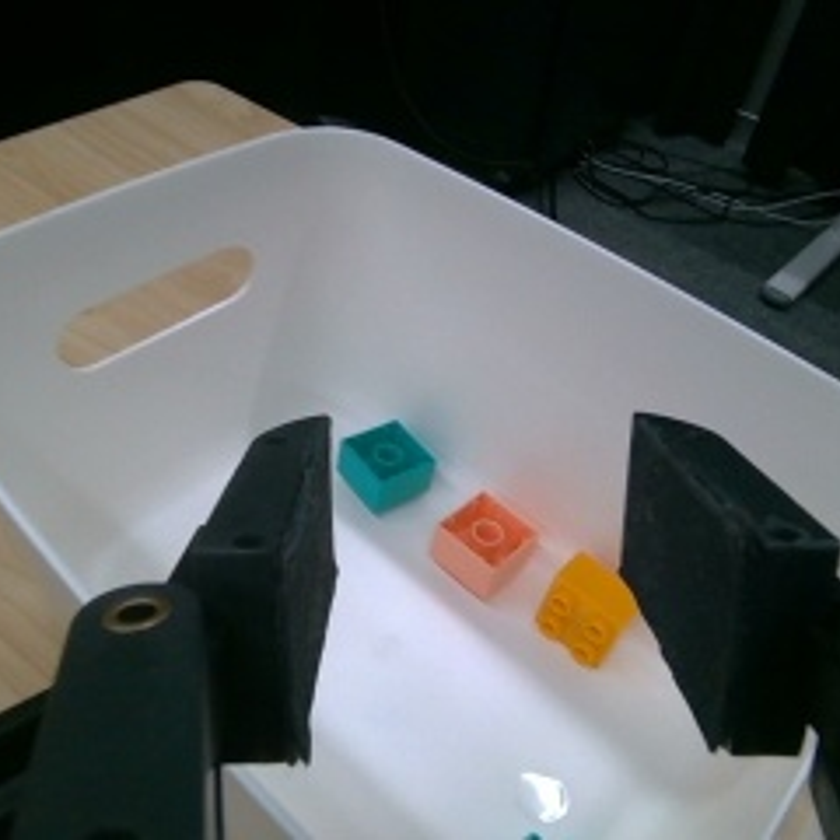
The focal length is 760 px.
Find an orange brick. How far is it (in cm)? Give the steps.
Location: (586, 610)
Edges: (554, 583), (620, 636)
Size in pixels = √((620 − 554)² + (636 − 583)²) = 85 px
True size ≈ 3.0 cm
Distance from the camera = focal length × true size / size in pixels = 760 × 3.0 / 85 = 26.8 cm
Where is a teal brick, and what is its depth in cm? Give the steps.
Location: (386, 467)
Edges: (365, 430), (409, 502)
Size in pixels = √((409 − 365)² + (502 − 430)²) = 84 px
True size ≈ 3.8 cm
Distance from the camera = focal length × true size / size in pixels = 760 × 3.8 / 84 = 34.4 cm
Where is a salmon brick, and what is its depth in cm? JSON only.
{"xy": [484, 540], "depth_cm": 31.4}
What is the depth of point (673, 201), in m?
1.892
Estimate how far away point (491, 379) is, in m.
0.305
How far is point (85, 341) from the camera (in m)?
0.406
